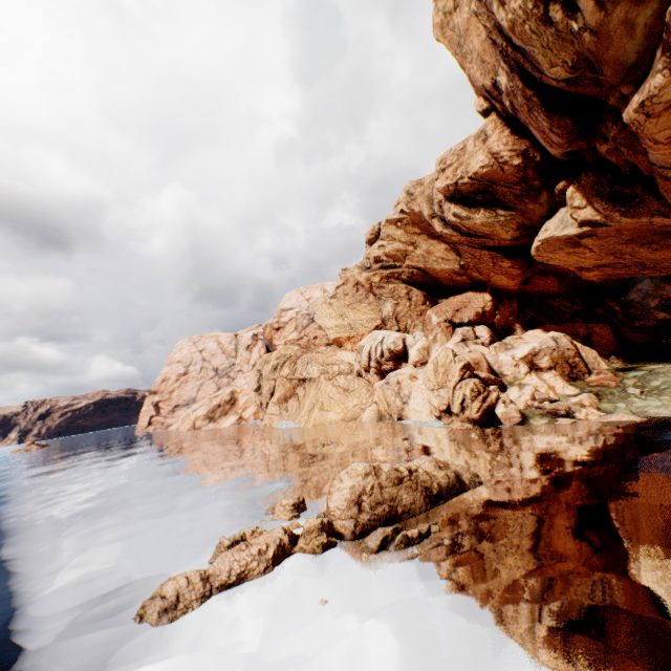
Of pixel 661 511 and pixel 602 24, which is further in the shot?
pixel 602 24

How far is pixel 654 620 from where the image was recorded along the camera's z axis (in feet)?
27.5

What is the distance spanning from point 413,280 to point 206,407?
55.8 metres

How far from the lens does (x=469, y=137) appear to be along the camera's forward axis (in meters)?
37.4

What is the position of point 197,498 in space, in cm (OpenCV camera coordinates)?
(-990, 1171, 2409)

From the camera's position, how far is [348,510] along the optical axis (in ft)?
51.0

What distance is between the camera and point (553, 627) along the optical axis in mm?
8602

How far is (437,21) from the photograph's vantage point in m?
32.1

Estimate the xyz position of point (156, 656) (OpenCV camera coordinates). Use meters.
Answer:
(-5.13, 9.23, 9.63)

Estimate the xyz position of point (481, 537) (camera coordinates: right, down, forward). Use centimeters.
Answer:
(583, 805, 1338)

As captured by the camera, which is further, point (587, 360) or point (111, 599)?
point (587, 360)

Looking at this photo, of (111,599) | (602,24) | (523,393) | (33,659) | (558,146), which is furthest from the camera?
(523,393)

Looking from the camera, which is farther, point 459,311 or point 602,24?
point 459,311

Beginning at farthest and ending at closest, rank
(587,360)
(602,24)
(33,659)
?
(587,360)
(602,24)
(33,659)

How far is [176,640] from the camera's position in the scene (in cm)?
1019

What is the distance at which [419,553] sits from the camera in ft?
42.3

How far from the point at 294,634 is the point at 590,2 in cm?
2748

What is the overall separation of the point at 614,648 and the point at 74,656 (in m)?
14.8

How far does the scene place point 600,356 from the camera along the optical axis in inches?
1615

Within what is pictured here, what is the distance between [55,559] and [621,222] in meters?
44.0

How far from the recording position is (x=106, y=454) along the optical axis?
185 feet

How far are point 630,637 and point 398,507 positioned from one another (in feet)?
29.5

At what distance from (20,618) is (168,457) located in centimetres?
3294
